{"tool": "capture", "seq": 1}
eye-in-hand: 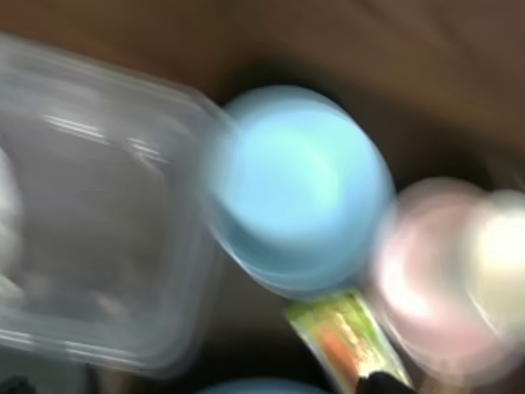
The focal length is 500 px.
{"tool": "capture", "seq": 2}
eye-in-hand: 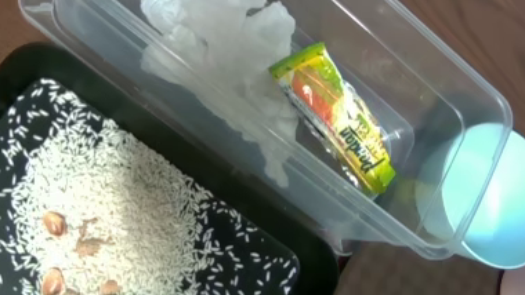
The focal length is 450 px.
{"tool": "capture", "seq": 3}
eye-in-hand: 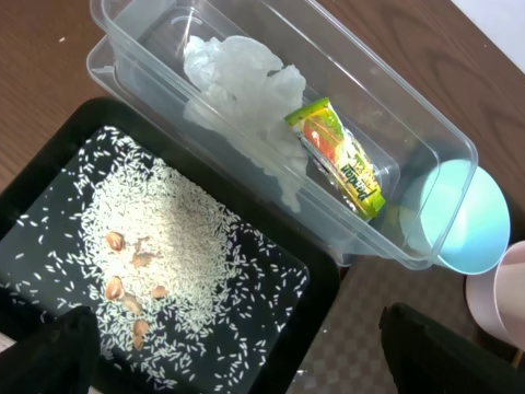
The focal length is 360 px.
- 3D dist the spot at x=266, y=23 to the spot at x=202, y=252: 0.222m.
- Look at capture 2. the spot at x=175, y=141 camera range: 0.329m.
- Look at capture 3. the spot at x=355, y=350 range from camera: 0.364m.
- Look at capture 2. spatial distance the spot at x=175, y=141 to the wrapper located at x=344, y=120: 0.141m.
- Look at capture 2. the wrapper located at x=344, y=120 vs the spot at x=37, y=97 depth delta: 0.076m.
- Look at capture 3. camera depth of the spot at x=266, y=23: 0.333m.
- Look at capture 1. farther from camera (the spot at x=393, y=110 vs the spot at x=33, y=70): The spot at x=393, y=110.
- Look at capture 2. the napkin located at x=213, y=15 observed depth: 0.339m.
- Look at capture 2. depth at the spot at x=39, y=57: 0.293m.
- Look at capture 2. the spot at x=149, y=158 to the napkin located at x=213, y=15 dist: 0.117m.
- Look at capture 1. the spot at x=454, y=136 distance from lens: 0.423m.
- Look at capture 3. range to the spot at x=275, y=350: 0.334m.
